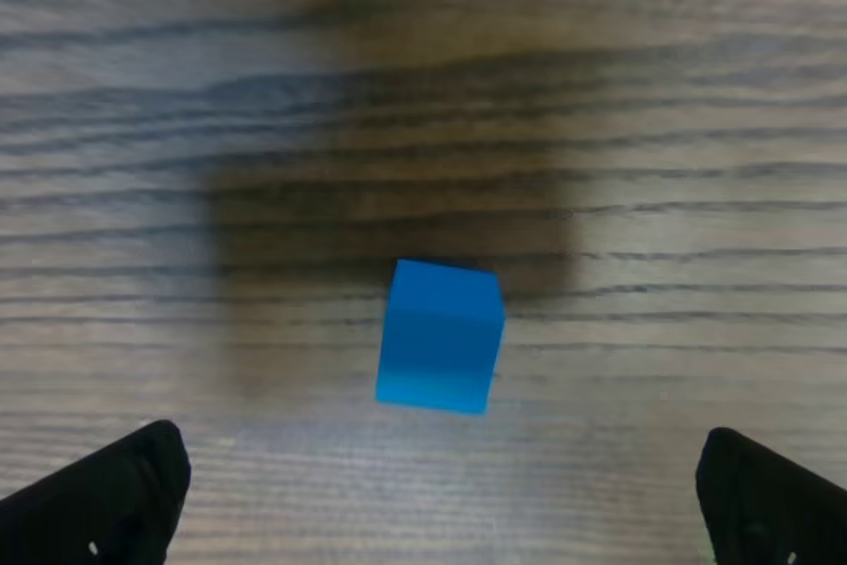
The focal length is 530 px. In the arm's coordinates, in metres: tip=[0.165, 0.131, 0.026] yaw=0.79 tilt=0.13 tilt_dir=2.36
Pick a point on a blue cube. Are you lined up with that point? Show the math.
Blue cube: at (441, 338)
Where the gripper would land: (442, 408)
Gap right in the image ~ -0.001 m
Gap up in the image ~ 0.016 m
Image right, in the arm's axes = (cos(yaw), sin(yaw)) = (cos(0.79), sin(0.79)) = (0.704, 0.710)
Image up, in the arm's axes = (-sin(yaw), cos(yaw)) = (-0.710, 0.704)
Move = gap right * image right + gap up * image up = -0.001 * (0.704, 0.710) + 0.016 * (-0.710, 0.704) = (-0.012, 0.011) m
Goal = tip + move = (0.165, 0.131) + (-0.012, 0.011) = (0.153, 0.142) m
Length of the move = sqrt((-0.012)**2 + 0.011**2) = 0.016 m
Lined up (within 0.02 m)? 0.016 < 0.02, so yes
